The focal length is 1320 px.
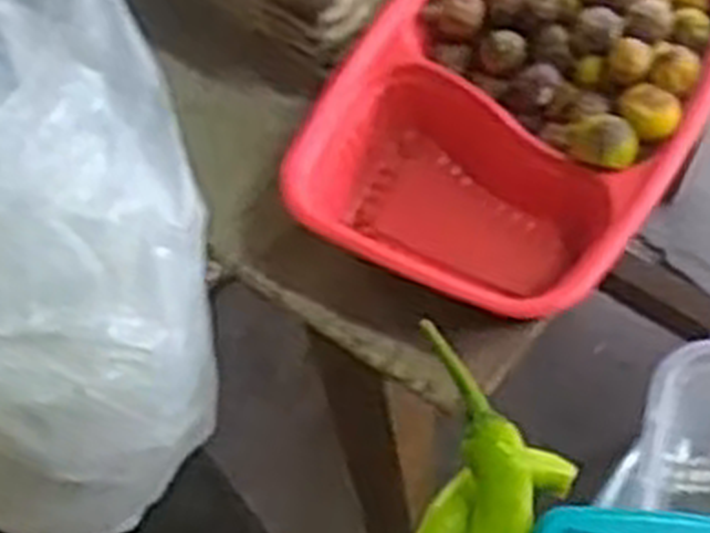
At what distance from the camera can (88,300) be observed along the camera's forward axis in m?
0.512

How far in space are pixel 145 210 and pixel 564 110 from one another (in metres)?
0.191

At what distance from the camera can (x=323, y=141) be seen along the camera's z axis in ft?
1.881

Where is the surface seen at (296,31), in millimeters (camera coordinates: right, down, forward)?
(-25, -106, 620)

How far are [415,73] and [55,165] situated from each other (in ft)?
0.553

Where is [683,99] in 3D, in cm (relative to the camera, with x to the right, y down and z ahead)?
(14.0, -7.1, 55.7)

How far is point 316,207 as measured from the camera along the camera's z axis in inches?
22.24

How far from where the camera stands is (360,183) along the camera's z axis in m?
0.595

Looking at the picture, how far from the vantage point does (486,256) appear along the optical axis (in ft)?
1.883

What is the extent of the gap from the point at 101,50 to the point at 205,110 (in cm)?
11.7

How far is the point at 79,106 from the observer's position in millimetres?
516

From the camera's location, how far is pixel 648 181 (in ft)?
1.755

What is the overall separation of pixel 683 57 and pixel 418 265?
0.145 meters

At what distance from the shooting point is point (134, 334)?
0.516 metres

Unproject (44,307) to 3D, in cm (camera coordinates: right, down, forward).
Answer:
(-11.3, 1.6, 50.4)

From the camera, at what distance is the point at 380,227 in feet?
1.904
